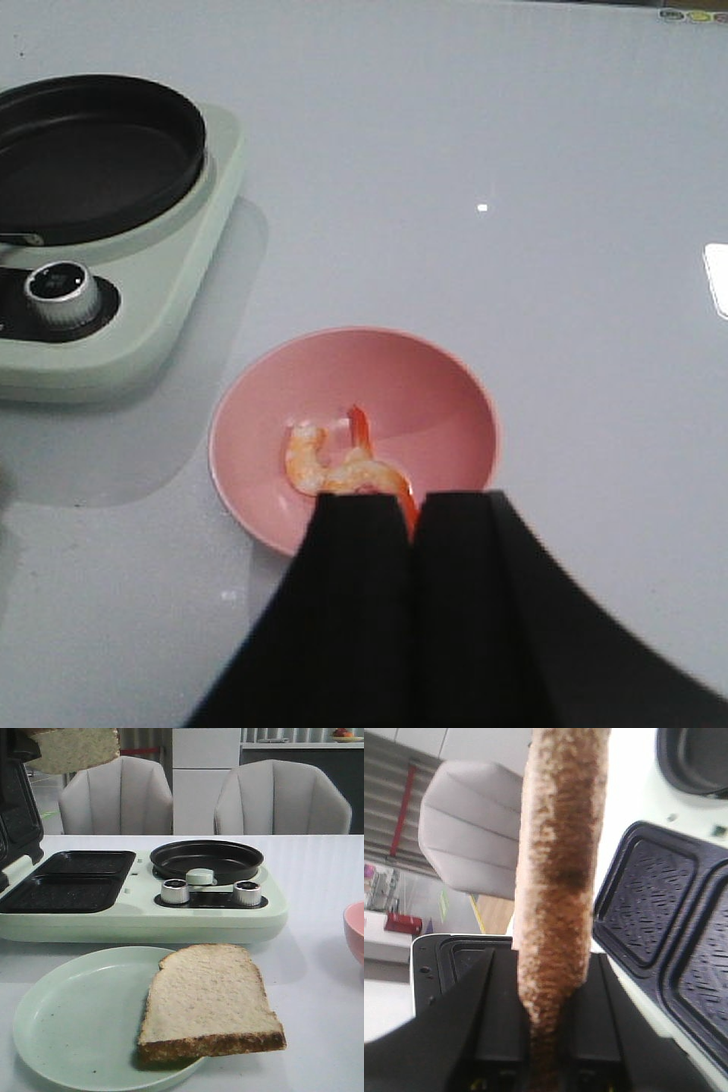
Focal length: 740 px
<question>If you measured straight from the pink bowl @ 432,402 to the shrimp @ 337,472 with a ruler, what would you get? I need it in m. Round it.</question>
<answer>Just about 0.06m.</answer>
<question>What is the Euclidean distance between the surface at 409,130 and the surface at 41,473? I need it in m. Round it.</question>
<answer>About 0.41m apart.</answer>
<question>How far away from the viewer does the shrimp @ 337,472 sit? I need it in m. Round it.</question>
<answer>I'd say 0.38m.</answer>
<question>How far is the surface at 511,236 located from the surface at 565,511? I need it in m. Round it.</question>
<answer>Estimated: 0.23m.</answer>
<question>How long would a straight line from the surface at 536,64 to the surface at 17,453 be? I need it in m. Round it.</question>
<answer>Approximately 0.58m.</answer>
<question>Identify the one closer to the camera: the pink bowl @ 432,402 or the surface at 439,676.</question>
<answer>the surface at 439,676</answer>
